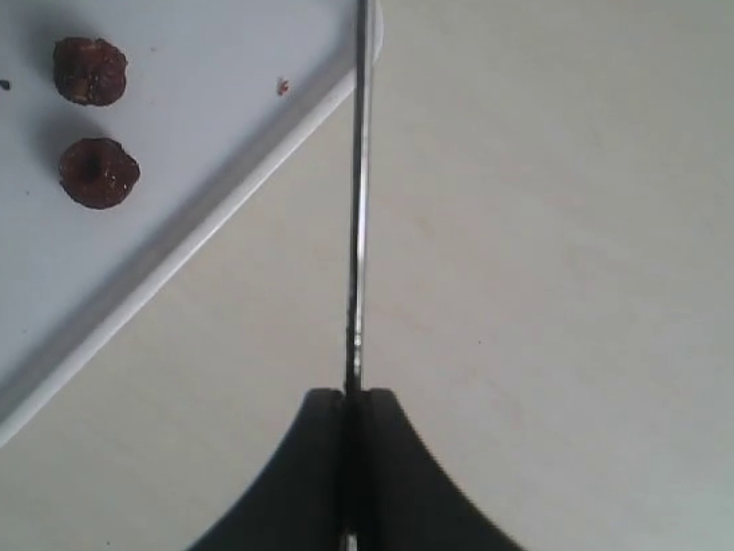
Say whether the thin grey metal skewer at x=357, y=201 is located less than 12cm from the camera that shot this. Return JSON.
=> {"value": false}
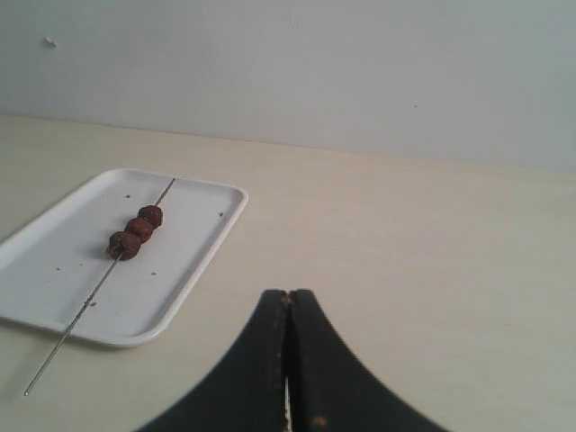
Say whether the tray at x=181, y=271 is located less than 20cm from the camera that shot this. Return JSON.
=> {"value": false}
